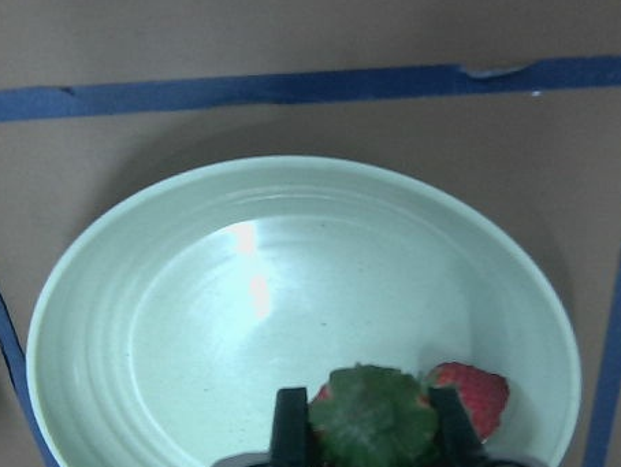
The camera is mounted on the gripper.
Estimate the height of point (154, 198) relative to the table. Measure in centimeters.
About 2.4 cm
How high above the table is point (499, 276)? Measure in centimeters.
About 1.7 cm
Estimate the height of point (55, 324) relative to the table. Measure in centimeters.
About 2.1 cm
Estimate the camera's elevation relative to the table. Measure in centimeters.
About 19.9 cm
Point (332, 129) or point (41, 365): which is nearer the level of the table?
Point (332, 129)
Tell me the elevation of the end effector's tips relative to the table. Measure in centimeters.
About 8.2 cm
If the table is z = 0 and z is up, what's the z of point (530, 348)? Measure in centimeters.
About 1.7 cm
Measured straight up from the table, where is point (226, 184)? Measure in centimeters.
About 1.9 cm
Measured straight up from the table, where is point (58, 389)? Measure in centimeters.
About 2.0 cm
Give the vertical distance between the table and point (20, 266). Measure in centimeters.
About 0.0 cm
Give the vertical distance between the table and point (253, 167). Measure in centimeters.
About 2.5 cm
